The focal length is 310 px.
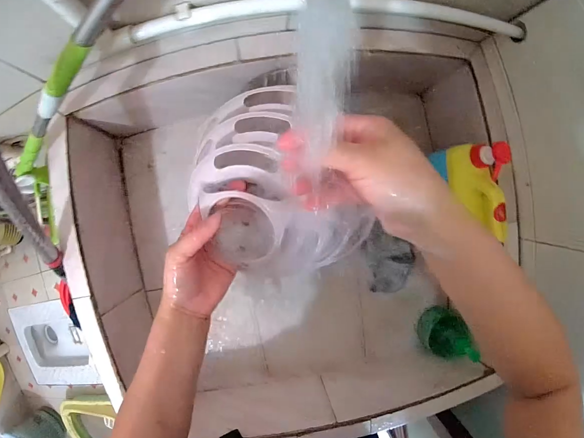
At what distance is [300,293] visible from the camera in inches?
21.44

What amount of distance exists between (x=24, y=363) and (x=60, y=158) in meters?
1.341

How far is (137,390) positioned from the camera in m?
0.236

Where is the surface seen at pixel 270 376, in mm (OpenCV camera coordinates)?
(-41, 303, 540)

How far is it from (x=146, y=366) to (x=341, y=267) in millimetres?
380

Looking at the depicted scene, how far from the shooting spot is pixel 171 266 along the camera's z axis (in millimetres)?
272

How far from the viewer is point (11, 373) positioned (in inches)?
35.02

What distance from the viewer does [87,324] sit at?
1.129 ft

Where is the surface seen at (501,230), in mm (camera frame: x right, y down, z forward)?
(275, 7, 336)

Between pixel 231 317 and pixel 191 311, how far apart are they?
27.2cm

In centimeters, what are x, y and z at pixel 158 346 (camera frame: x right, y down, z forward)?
(-13.0, 12.1, 26.0)

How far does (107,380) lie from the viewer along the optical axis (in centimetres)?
34.1

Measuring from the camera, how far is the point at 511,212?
398 mm

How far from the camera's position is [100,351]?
34.3 cm

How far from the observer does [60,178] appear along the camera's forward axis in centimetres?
33.4

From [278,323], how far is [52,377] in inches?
48.33
